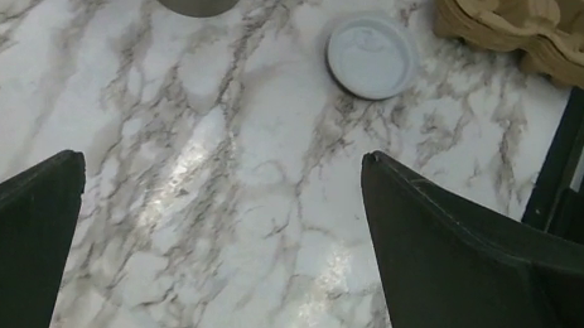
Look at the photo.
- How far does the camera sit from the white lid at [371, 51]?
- 50.6 cm
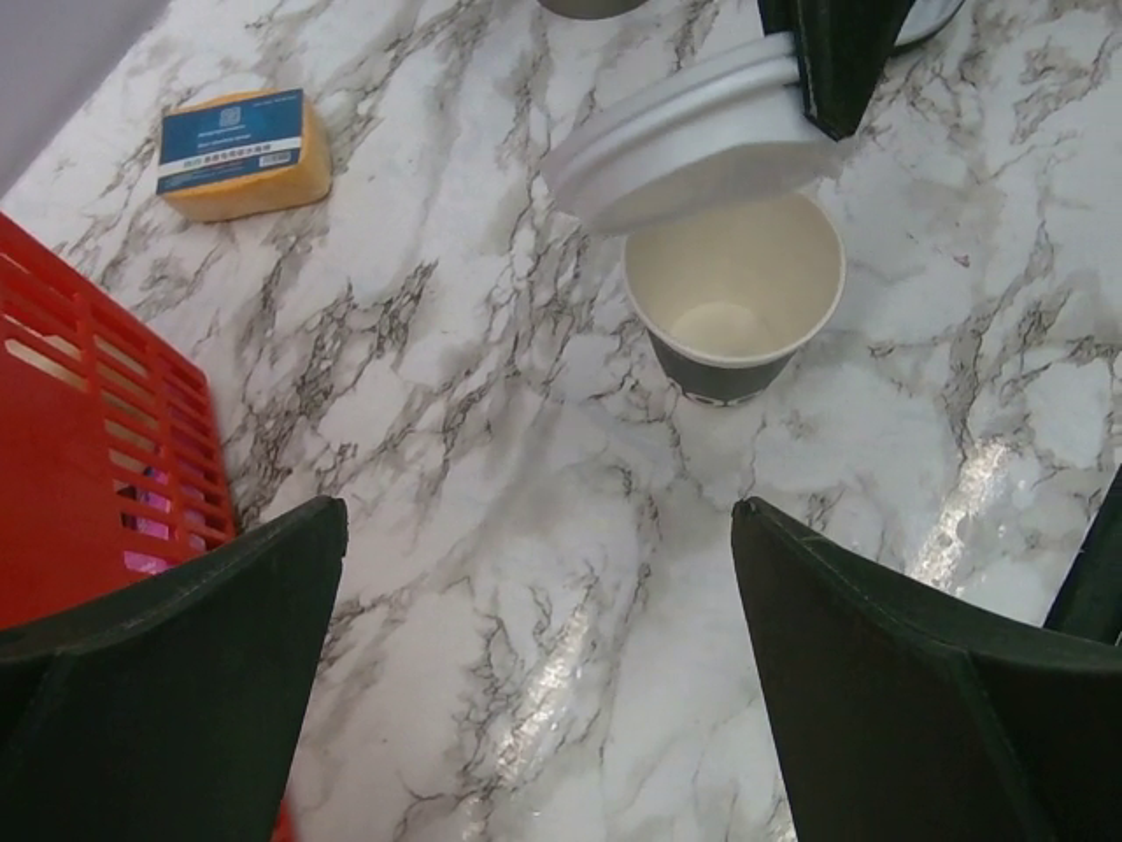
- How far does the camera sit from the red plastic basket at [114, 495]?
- 28.9 cm
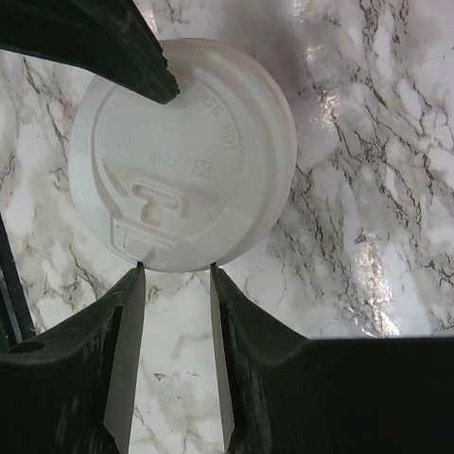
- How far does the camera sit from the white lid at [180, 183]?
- 13.4 cm
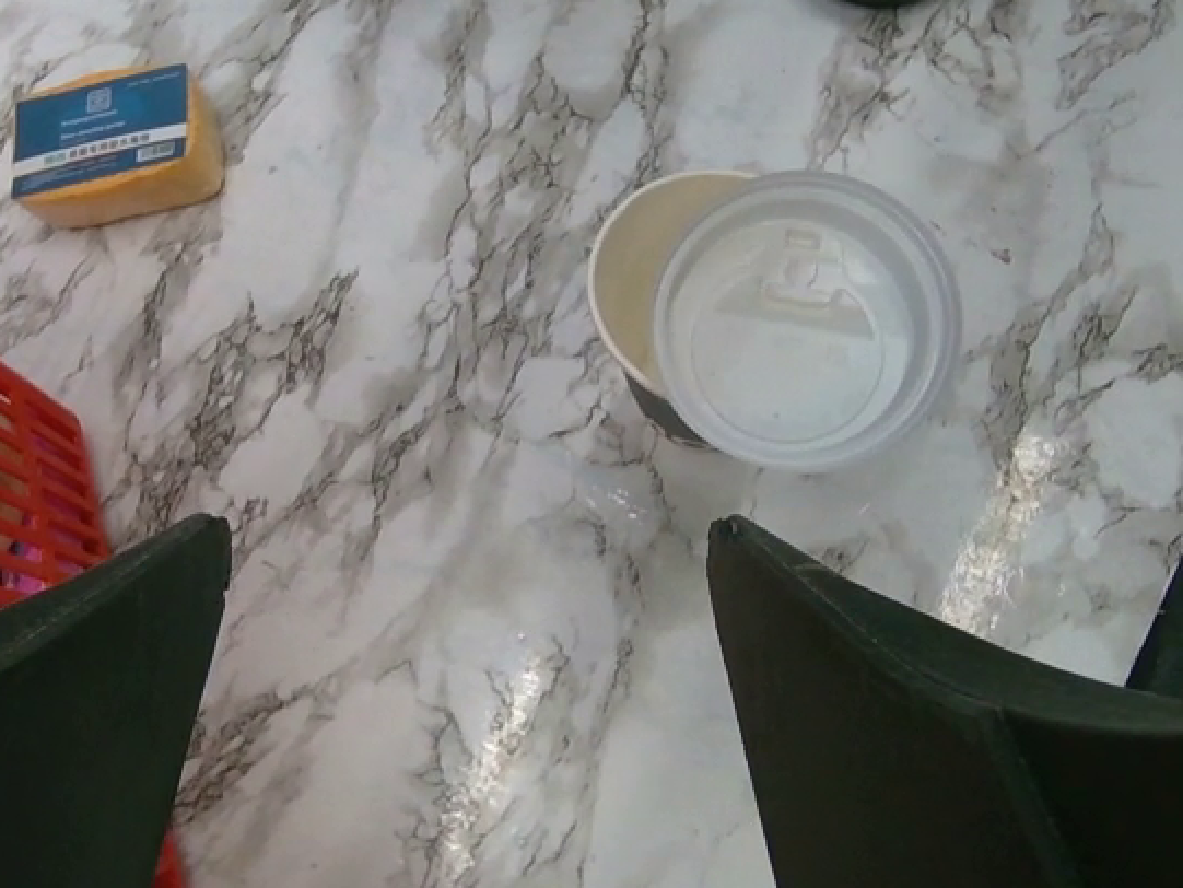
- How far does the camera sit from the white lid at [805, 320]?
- 26.9 cm
